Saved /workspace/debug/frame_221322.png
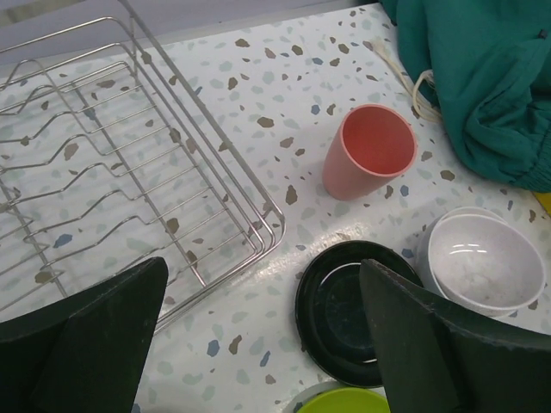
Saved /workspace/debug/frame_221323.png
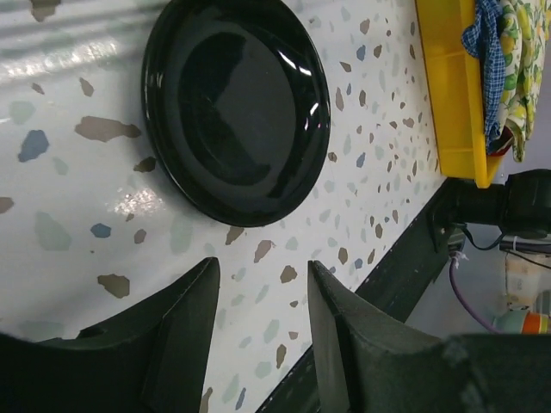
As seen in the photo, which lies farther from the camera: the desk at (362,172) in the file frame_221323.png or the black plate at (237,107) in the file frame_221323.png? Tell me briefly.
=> The desk is further away.
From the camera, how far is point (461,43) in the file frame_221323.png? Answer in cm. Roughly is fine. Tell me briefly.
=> It's about 35 cm away.
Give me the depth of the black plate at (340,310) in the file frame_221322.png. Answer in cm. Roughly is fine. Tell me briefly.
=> Approximately 37 cm.
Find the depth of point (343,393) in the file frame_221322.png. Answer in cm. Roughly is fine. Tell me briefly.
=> It's 33 cm away.
